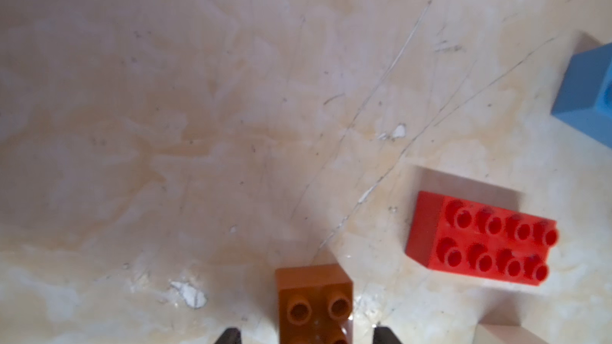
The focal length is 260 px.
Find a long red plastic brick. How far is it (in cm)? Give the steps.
Pixel: (473, 239)
Endpoints: (411, 226), (547, 256)
Apparent size = sqrt((547 - 411)**2 + (256 - 226)**2) = 139 px
True size ~ 6.7 cm
Distance = focal length * true size / apparent size = 260 * 6.7 / 139 = 12.5 cm
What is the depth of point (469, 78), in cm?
12.7
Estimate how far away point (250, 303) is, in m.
0.12
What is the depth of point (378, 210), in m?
0.13
